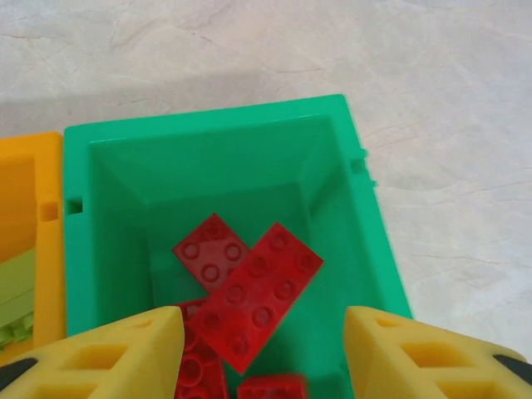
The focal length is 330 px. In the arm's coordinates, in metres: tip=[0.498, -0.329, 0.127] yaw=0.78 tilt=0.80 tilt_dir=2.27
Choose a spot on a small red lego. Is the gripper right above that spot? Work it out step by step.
Small red lego: pixel (283, 386)
Where the gripper would land: (252, 321)
Gap right in the image ≈ 0.014 m
Gap up in the image ≈ -0.028 m
Image right, in the arm's axes = (cos(yaw), sin(yaw)) = (cos(0.78), sin(0.78)) = (0.711, 0.703)
Image up, in the arm's axes = (-sin(yaw), cos(yaw)) = (-0.703, 0.711)
Move = gap right * image right + gap up * image up = 0.014 * (0.711, 0.703) + (-0.028) * (-0.703, 0.711) = (0.030, -0.010) m
Goal = tip + move = (0.498, -0.329) + (0.030, -0.010) = (0.528, -0.339) m
Distance to move = sqrt(0.030^2 + (-0.010)^2) = 0.032 m
Lined up (within 0.02 m)? 0.032 >= 0.02, so no
